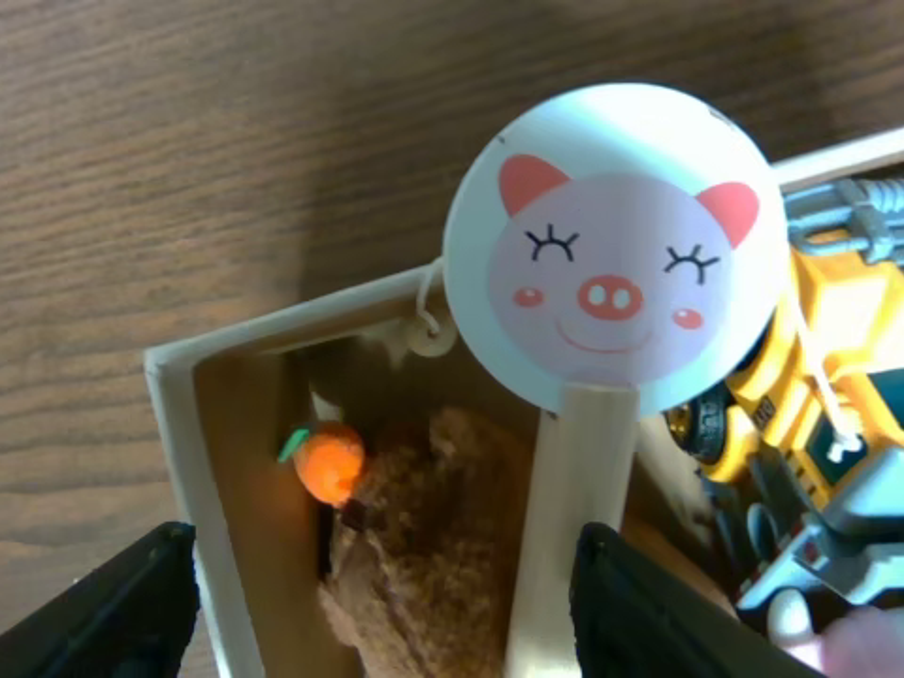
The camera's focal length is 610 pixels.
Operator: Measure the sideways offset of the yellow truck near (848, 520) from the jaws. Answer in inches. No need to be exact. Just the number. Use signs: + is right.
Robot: +4
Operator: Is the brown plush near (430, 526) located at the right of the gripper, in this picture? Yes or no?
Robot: Yes
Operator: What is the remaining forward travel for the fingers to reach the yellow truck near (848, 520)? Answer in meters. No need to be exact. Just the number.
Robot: 0.02
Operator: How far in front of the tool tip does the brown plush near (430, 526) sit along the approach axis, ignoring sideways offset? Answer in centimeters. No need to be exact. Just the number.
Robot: 3
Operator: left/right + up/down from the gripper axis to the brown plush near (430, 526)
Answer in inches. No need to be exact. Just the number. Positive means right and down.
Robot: +1, +1
